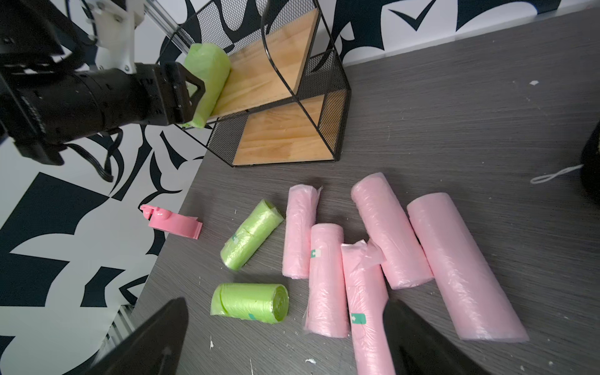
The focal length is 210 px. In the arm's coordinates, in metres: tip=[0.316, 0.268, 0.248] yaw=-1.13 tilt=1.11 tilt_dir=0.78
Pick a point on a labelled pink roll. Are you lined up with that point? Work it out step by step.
Labelled pink roll: pixel (365, 302)
Where the gripper would land if it went straight down: (393, 320)
Gap right in the image ≈ -0.017 m
Gap up in the image ≈ 0.015 m
Image right, in the arm's axes = (cos(yaw), sin(yaw)) = (cos(-1.13), sin(-1.13)) = (0.427, -0.904)
Image up, in the arm's axes = (-sin(yaw), cos(yaw)) = (0.904, 0.427)
Move = gap right × image right + gap up × image up = -0.017 × (0.427, -0.904) + 0.015 × (0.904, 0.427) = (0.006, 0.022) m
Goal = tip + move = (0.316, 0.268) + (0.006, 0.022) = (0.322, 0.290) m
Length of the move = √(0.006² + 0.022²) = 0.023 m
Lined up (within 0.02 m)? 0.023 ≥ 0.02, so no
